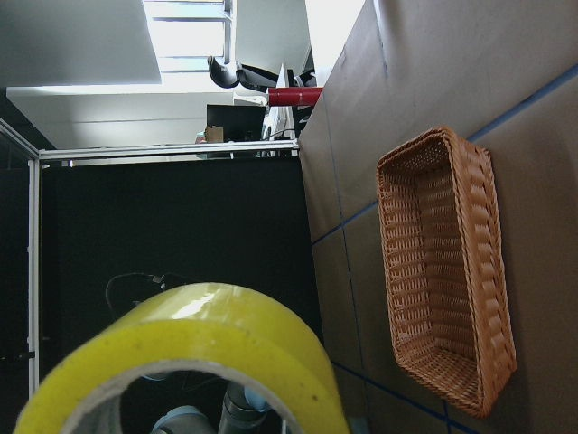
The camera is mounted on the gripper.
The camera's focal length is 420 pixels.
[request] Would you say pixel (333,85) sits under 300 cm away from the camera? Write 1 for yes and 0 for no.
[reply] 1
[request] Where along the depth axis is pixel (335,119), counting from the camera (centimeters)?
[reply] Estimated at 113.3 cm.
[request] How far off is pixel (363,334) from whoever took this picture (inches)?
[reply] 41.2 in or so.
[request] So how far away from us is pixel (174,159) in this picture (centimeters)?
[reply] It's about 155.7 cm away.
